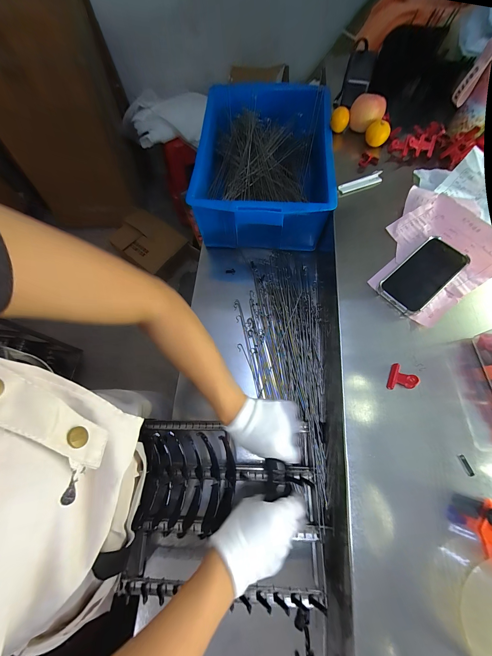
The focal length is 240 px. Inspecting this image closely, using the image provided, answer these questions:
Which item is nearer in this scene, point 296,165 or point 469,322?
point 469,322

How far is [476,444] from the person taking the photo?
0.385 metres

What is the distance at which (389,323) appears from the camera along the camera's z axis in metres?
0.410

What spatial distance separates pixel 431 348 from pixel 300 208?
35.0 cm

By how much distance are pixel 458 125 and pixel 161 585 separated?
1031 millimetres

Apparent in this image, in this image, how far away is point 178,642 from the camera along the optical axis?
9.51 inches

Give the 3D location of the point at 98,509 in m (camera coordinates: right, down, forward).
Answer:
(-0.146, 0.179, 0.239)

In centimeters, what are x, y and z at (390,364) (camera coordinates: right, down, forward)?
(22.6, 5.7, 37.9)

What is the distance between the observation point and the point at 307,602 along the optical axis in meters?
0.341

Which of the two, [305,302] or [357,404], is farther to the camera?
[305,302]

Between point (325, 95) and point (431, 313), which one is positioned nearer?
point (431, 313)

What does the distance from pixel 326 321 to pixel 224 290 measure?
0.369 meters

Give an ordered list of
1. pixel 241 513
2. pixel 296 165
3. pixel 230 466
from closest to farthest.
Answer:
pixel 241 513 < pixel 230 466 < pixel 296 165

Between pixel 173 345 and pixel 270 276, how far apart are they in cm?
35.0

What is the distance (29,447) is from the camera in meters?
0.152

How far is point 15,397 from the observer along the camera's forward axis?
0.150 m

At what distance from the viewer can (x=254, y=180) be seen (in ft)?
1.932

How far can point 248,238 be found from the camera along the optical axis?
59.7 cm

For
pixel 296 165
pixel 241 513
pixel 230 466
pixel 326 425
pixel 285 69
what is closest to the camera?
pixel 241 513

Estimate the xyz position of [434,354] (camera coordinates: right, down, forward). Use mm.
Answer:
(314, 44, 404)

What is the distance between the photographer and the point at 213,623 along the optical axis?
26.2cm

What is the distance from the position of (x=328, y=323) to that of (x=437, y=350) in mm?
193

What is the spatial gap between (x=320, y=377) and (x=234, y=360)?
18.6 centimetres
